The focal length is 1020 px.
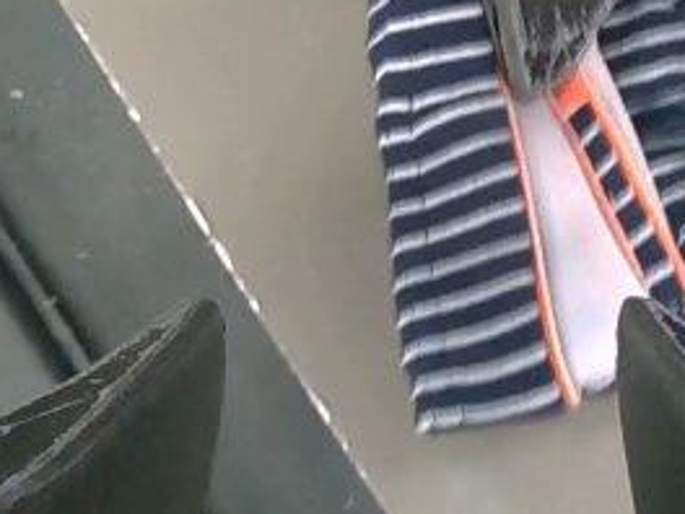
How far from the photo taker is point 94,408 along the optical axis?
10.5 centimetres

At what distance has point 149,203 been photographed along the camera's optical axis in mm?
215

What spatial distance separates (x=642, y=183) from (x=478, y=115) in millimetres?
35

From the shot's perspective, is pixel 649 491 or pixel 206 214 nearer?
pixel 649 491

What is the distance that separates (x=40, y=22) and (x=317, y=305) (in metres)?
0.082

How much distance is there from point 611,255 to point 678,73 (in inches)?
1.74

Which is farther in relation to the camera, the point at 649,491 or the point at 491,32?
the point at 491,32

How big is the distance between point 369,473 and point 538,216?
0.215 ft

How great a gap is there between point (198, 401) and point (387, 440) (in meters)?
0.087

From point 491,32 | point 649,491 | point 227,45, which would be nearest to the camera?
point 649,491

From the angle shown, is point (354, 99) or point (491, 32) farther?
point (354, 99)

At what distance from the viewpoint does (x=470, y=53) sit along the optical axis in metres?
0.188

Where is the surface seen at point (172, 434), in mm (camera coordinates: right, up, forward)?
(-19, -20, 122)

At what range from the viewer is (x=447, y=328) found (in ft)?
0.631

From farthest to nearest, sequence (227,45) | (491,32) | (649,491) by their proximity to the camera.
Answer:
(227,45)
(491,32)
(649,491)

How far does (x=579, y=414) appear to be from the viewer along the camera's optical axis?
0.214 metres

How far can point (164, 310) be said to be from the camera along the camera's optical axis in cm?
21.8

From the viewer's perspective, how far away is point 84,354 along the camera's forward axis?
8.67 inches

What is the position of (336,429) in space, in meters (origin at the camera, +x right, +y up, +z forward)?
(-0.001, -0.035, 0.215)

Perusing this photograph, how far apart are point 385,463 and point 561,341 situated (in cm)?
4.9

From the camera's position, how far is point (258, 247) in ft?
0.698

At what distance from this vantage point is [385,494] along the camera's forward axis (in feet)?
0.706

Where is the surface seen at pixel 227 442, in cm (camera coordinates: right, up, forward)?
(-2.4, -3.9, 22.0)
